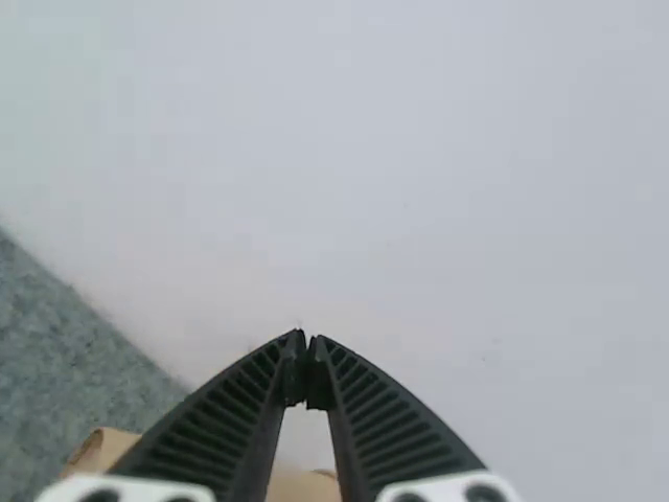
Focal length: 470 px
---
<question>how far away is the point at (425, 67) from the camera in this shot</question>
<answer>18.8 cm.</answer>
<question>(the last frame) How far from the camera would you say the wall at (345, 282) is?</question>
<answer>22.1 cm.</answer>
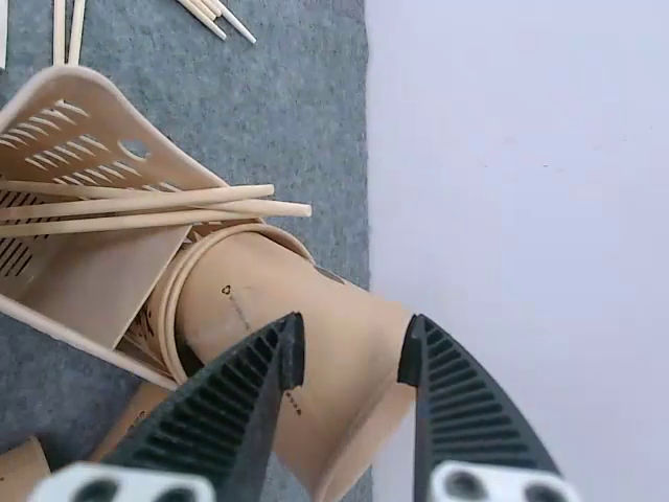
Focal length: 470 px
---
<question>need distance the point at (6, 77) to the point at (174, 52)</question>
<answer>11.1 cm.</answer>
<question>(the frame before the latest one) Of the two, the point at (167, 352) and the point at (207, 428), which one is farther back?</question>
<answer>The point at (167, 352).</answer>
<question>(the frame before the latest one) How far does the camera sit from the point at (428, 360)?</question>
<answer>23.2 cm.</answer>
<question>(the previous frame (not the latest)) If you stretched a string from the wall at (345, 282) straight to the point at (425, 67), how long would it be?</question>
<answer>9.9 cm.</answer>
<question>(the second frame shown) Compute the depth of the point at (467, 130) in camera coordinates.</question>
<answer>43.9 cm.</answer>
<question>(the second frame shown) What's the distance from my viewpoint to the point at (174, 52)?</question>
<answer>33.7 cm.</answer>
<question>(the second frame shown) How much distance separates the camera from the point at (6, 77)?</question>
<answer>26.0 cm.</answer>
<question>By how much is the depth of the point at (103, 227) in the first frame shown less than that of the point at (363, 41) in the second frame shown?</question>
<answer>27.6 cm.</answer>
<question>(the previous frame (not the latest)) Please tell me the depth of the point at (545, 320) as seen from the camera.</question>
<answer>22.2 cm.</answer>
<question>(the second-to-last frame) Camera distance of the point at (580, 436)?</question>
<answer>24.2 cm.</answer>
